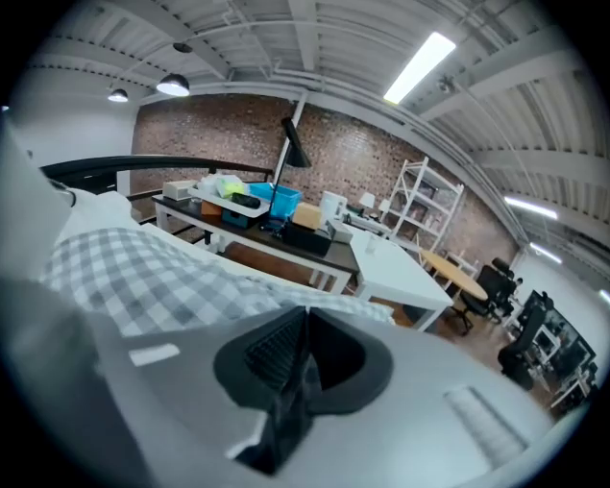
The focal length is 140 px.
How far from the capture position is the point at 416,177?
7.260ft

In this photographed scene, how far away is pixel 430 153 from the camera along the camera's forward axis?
196.2 centimetres

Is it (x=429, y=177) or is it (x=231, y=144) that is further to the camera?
(x=231, y=144)

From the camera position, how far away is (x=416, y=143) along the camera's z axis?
77.11 inches

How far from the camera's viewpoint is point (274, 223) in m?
0.762

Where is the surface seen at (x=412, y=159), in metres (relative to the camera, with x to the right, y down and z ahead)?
(2.046, -1.584, 2.118)

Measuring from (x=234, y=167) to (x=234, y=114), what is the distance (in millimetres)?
2014

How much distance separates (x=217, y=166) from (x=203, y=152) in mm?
2398

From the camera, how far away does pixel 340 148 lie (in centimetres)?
225.6

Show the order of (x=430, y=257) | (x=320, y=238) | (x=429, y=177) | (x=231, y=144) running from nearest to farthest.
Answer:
(x=320, y=238) → (x=430, y=257) → (x=429, y=177) → (x=231, y=144)

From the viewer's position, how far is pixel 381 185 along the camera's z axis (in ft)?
7.902

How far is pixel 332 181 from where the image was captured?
2.501 metres

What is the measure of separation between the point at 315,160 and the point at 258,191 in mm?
2031

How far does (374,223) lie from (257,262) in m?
1.686

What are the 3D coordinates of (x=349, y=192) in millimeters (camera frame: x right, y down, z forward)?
(824, -957, 2541)

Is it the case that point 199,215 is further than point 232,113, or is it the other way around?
point 232,113

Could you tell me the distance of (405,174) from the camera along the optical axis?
7.327 feet
